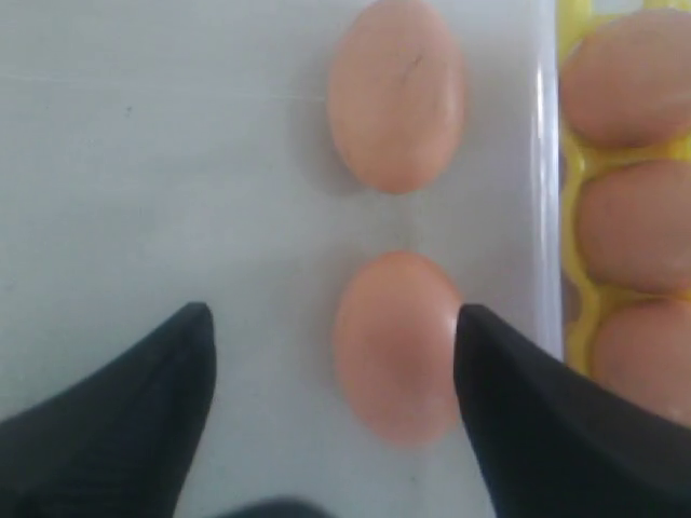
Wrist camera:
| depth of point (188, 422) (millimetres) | 112 |
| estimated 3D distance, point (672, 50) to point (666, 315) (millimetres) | 89 |
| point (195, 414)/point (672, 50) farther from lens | point (672, 50) |
